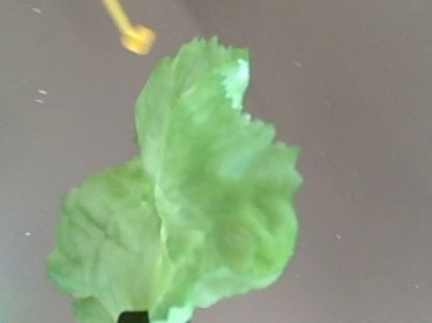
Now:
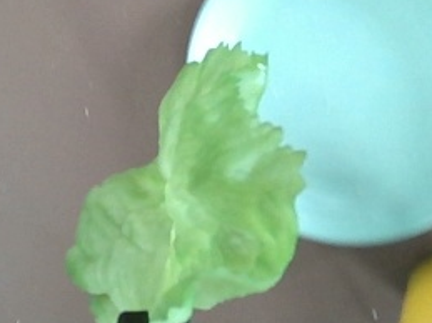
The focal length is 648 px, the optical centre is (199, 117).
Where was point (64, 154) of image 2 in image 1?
out of view
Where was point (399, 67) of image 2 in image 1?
out of view
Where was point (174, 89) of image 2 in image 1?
moved
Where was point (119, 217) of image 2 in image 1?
moved
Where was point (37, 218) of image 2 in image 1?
out of view
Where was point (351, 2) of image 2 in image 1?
out of view
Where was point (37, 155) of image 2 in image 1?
out of view
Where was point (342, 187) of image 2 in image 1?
out of view
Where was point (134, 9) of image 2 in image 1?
out of view
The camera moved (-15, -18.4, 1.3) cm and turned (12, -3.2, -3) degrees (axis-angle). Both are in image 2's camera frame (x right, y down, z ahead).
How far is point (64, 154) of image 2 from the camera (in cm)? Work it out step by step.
Same point in image 1: out of view, so can't triangulate
Estimated depth ≈ 51.4 cm
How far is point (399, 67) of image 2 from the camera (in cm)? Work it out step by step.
Same point in image 1: out of view, so can't triangulate
Estimated depth ≈ 39.5 cm
